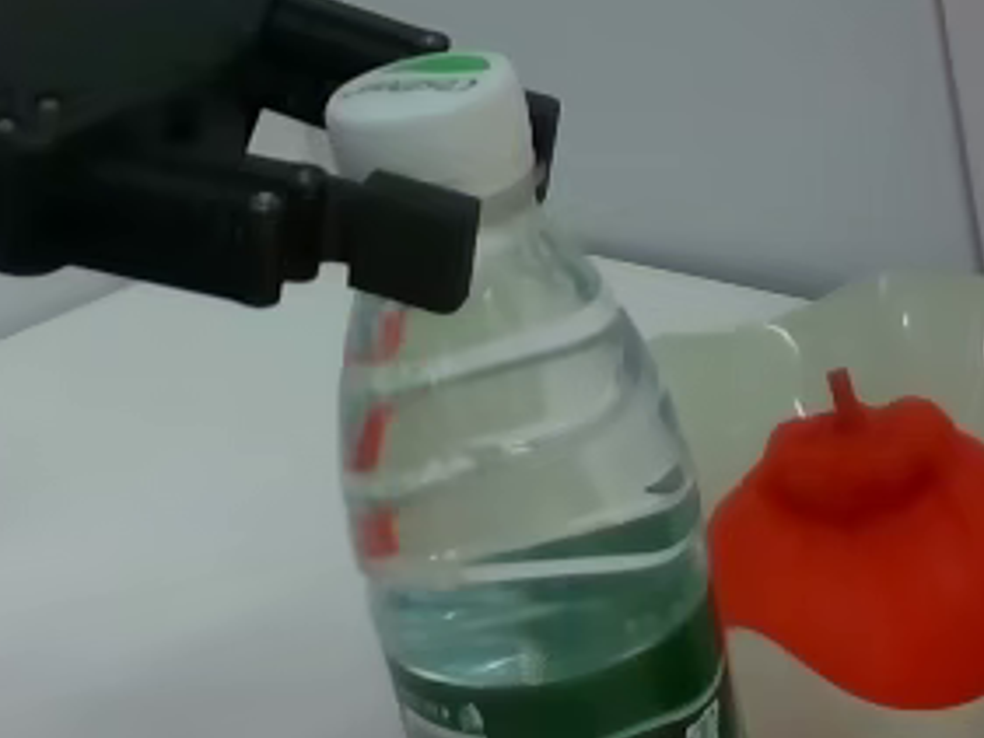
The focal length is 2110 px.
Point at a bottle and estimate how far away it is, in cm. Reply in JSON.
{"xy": [520, 473], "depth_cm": 36.6}
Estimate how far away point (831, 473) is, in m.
0.479
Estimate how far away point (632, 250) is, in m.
0.850
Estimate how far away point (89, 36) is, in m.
0.356
